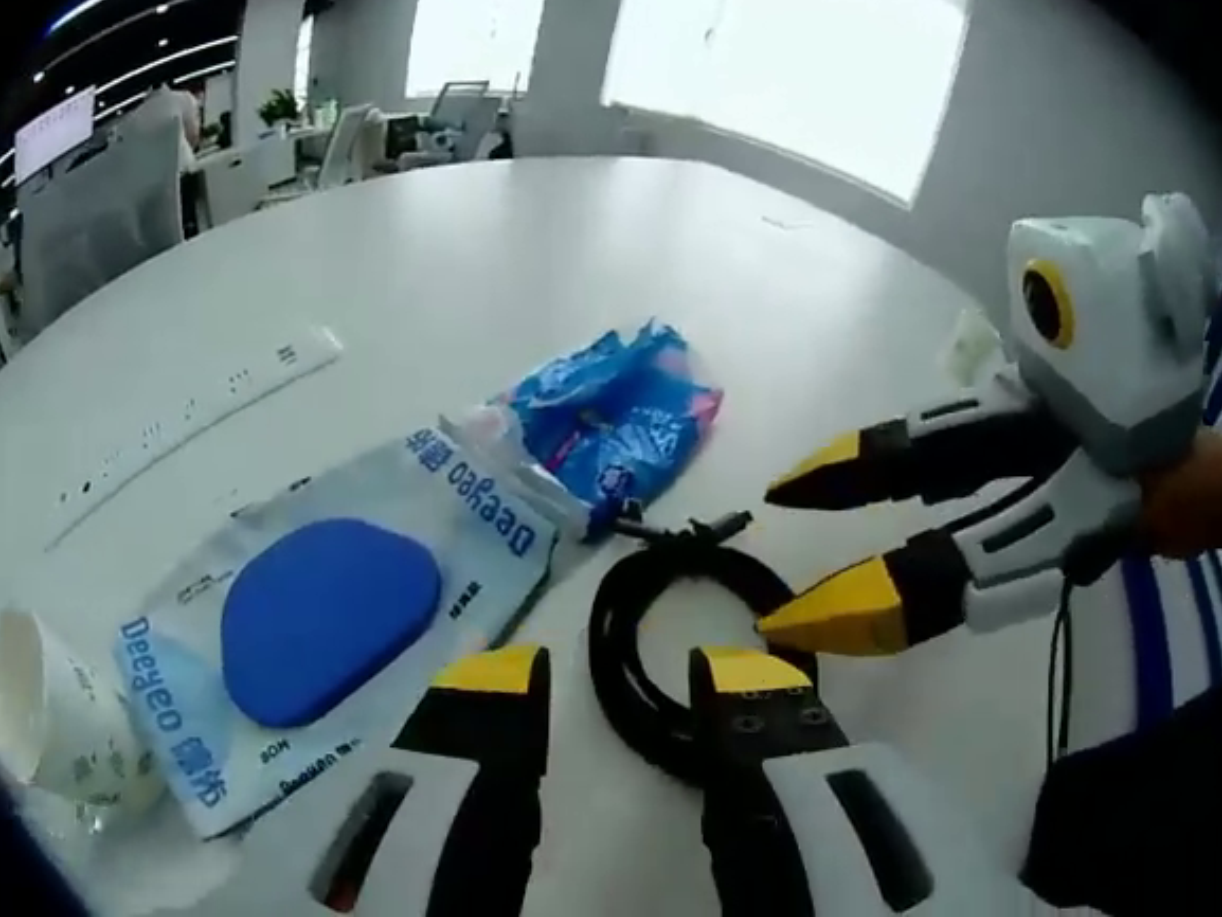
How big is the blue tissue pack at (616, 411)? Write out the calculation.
Real size ≈ 8.4 cm
Edge pixels: (574, 352), (669, 486)
Apparent size = √((669 - 574)² + (486 - 352)²) = 164 px
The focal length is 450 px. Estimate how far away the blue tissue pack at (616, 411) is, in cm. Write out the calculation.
Distance from the camera = focal length · real size / apparent size = 450 · 8.4 / 164 = 23.0 cm
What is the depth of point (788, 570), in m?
0.203
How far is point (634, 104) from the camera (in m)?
1.961
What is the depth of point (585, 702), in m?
0.148
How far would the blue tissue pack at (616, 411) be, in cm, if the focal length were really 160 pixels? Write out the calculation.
Distance from the camera = focal length · real size / apparent size = 160 · 8.4 / 164 = 8.2 cm
